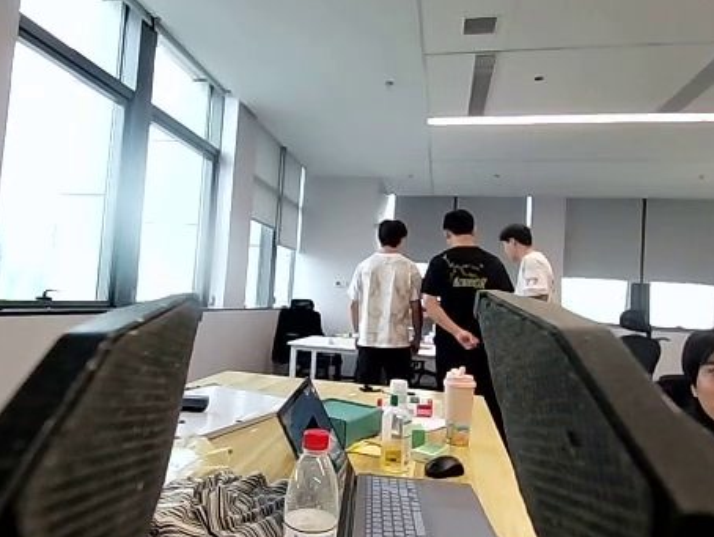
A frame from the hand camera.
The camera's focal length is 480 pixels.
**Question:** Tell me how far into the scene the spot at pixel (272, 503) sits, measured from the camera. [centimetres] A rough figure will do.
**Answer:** 80 cm

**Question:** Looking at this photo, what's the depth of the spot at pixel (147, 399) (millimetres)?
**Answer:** 76 mm

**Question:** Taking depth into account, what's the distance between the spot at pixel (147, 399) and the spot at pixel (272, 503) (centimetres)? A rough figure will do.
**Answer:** 82 cm

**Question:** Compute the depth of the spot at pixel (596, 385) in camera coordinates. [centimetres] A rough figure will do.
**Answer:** 7 cm

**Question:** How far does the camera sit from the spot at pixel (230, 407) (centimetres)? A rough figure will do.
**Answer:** 151 cm

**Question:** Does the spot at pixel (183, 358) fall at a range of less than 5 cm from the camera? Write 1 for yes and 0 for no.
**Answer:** 0

